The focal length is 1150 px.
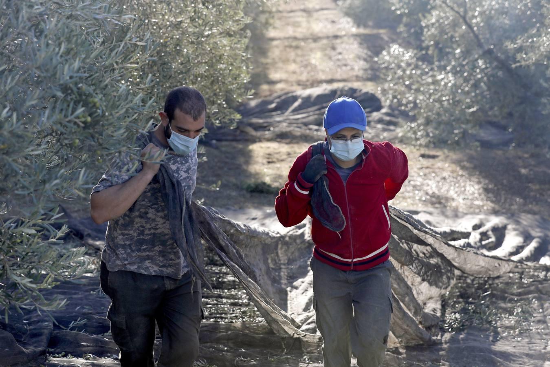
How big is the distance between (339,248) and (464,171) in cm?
1949

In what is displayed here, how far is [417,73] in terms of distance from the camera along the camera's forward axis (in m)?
29.5

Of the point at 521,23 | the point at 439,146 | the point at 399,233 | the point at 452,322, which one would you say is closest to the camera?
the point at 399,233

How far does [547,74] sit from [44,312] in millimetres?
14154

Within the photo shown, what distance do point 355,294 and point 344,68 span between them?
40.6m

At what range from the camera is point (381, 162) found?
7.06 metres

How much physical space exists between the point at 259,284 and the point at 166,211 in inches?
101

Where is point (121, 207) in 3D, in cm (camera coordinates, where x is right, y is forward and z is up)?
(-80, 596, -13)

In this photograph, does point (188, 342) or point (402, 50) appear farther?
point (402, 50)

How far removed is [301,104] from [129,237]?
29.5 m

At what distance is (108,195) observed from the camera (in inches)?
234

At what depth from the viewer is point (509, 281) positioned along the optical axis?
1330 cm

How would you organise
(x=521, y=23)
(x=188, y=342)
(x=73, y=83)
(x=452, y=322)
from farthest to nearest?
(x=521, y=23) → (x=452, y=322) → (x=188, y=342) → (x=73, y=83)

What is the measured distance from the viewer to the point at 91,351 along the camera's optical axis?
8.91 m

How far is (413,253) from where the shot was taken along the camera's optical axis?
10445mm

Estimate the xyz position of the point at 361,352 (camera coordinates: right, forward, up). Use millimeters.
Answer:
(519, 6855, -1010)

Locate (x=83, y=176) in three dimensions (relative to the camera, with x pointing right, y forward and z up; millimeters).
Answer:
(-867, 5195, 30)

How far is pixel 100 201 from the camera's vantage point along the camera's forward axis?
5.95 m

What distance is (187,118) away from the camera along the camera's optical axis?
21.1 feet

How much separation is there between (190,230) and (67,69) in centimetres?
221

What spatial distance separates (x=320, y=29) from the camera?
59.8 meters

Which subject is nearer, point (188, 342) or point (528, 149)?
point (188, 342)

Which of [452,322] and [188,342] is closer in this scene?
[188,342]
